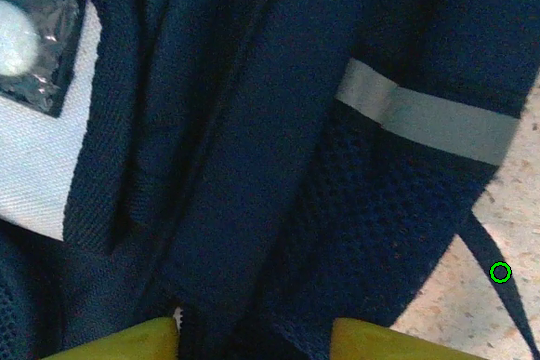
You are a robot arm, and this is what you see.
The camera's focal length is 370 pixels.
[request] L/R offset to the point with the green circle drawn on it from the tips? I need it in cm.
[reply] 8.4 centimetres right
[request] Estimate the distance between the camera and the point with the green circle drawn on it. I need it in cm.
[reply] 12.3 centimetres
